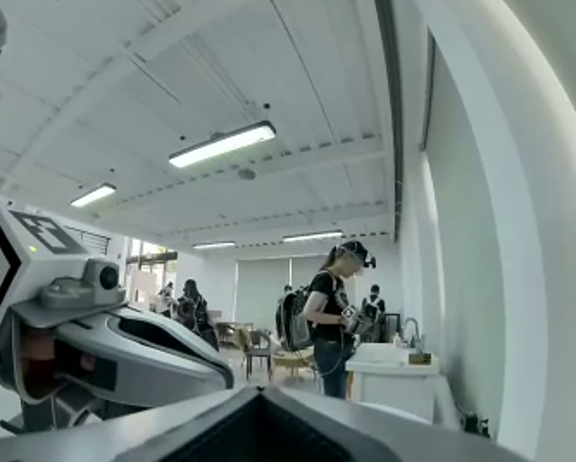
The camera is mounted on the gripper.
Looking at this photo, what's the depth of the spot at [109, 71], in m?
1.619 m.

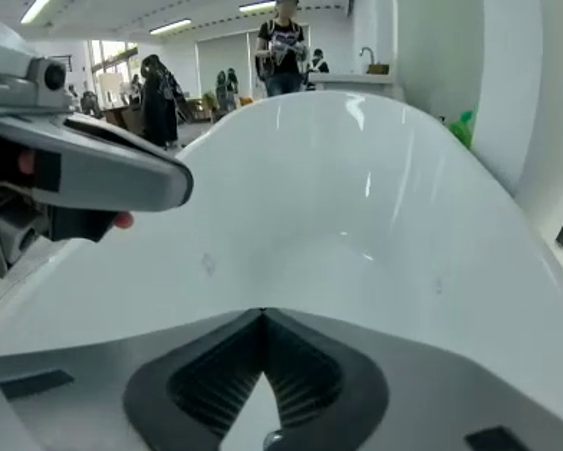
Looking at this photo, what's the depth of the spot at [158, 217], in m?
0.364 m.

